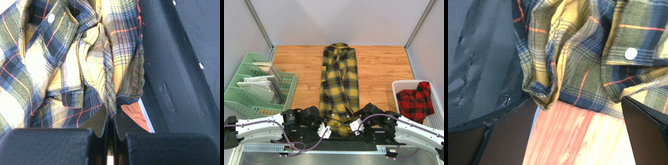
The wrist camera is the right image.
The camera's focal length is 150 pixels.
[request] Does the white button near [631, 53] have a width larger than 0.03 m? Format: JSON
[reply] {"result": false}
